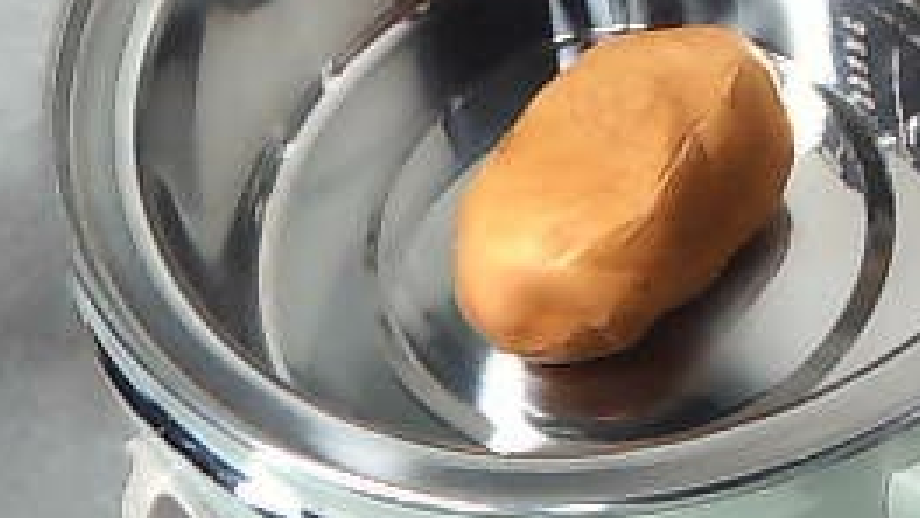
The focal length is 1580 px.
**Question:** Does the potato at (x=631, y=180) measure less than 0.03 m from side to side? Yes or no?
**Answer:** no

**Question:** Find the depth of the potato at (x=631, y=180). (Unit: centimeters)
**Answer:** about 35 cm

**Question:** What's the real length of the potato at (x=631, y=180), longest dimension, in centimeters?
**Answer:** about 9 cm

